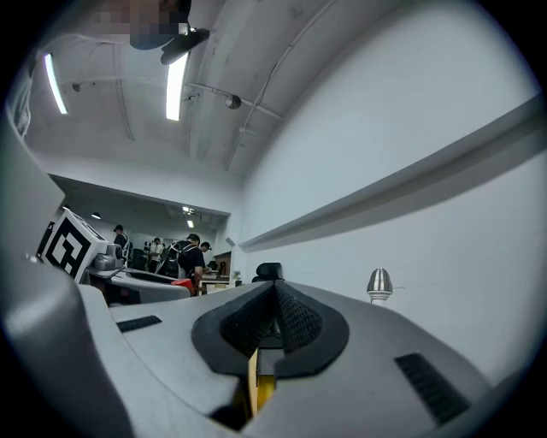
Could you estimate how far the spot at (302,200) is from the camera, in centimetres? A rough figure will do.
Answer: 99 cm
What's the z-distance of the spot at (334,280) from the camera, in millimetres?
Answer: 780 mm
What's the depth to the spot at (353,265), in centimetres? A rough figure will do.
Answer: 69 cm
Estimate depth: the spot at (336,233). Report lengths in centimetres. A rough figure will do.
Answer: 85 cm
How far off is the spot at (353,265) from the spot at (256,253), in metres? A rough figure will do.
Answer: 1.50 m
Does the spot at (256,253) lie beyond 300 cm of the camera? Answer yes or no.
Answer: no
